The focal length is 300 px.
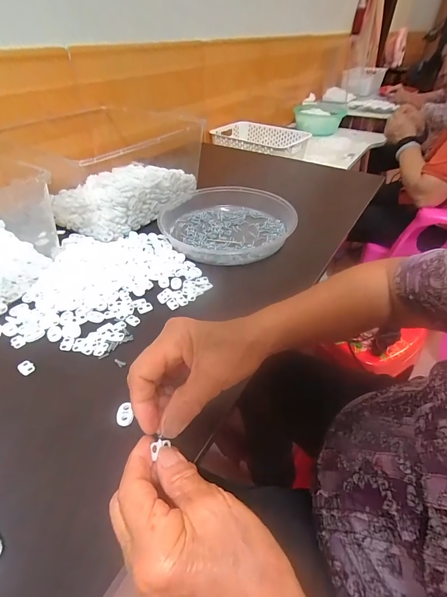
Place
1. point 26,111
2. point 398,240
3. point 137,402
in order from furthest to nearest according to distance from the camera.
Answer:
point 398,240 → point 26,111 → point 137,402

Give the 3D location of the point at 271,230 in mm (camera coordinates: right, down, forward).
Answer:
(87, -123, 548)

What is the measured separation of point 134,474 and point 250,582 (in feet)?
0.281

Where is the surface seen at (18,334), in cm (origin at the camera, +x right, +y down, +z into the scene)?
(-24.6, 4.4, 36.5)

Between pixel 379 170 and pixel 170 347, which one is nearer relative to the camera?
pixel 170 347

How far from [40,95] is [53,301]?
1.599 ft

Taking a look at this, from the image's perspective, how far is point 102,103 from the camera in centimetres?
72.4

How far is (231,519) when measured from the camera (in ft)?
0.553

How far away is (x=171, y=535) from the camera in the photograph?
15.7cm

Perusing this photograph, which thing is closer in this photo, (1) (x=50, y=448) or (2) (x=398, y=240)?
(1) (x=50, y=448)

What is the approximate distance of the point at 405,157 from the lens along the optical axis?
1.274 meters

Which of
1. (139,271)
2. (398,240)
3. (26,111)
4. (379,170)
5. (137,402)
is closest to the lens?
(137,402)

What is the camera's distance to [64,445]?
0.895ft

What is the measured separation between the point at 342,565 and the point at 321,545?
31mm

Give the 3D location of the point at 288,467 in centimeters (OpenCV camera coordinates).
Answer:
(15.4, 40.4, 72.9)

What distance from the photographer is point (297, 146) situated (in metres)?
0.976

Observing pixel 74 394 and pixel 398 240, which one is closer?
pixel 74 394

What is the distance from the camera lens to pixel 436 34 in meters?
1.491

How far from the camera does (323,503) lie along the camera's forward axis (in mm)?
333

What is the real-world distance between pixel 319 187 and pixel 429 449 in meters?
0.728

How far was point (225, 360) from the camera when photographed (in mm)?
221

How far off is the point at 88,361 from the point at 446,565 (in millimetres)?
344

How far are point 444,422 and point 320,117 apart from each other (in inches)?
63.34
